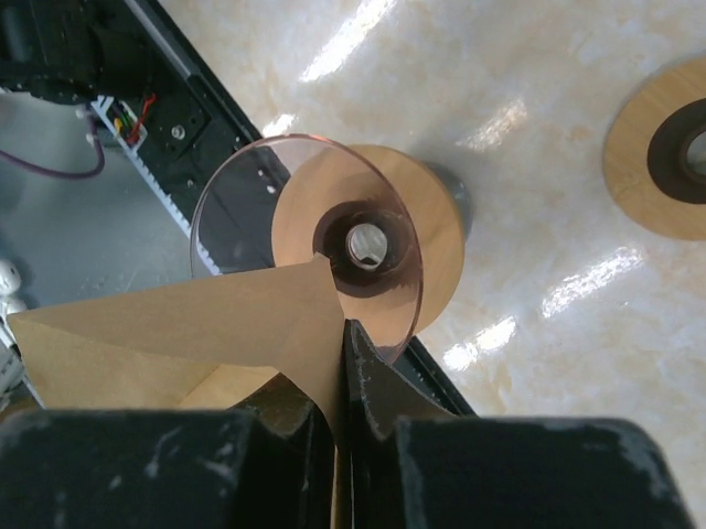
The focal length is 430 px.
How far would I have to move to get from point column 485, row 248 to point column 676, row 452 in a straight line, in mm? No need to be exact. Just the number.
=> 225
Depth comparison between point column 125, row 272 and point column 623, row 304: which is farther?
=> point column 125, row 272
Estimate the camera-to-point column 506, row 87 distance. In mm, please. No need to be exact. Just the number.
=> 328
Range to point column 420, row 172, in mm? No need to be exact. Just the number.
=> 229
